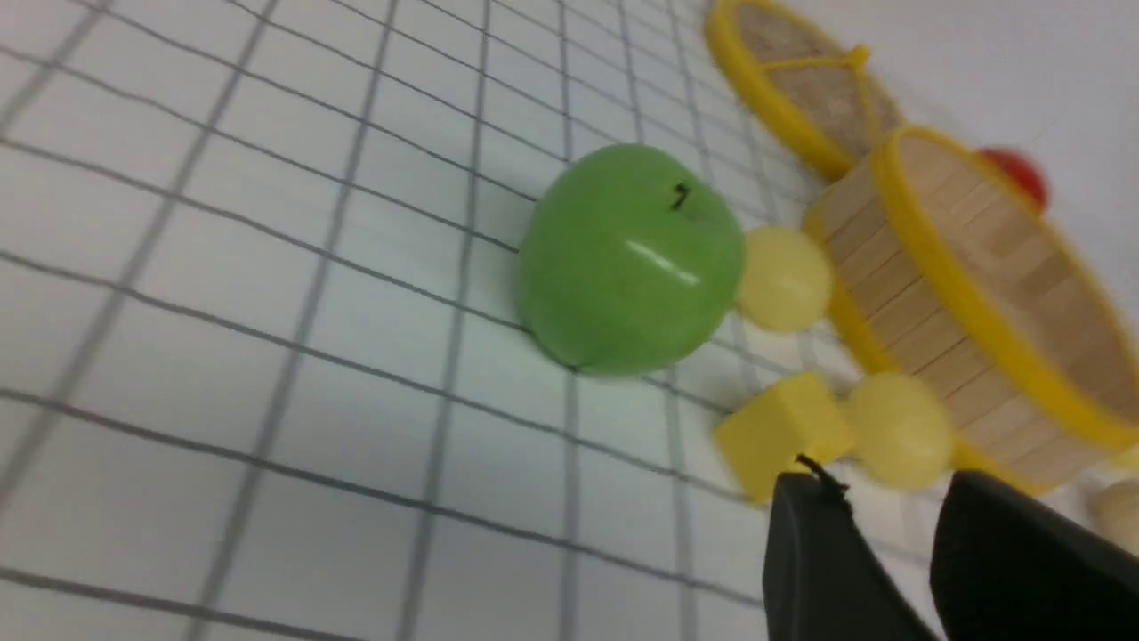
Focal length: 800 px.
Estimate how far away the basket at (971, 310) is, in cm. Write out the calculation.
True size ≈ 19.8 cm
Opposite edges: (855, 168), (1089, 465)
Size in pixels = √((1089 − 855)² + (465 − 168)²) = 378 px
Distance from the camera = focal length × true size / size in pixels = 800 × 19.8 / 378 = 41.9 cm
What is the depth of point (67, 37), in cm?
26.0
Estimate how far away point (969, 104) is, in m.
0.831
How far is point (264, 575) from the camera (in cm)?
18.9
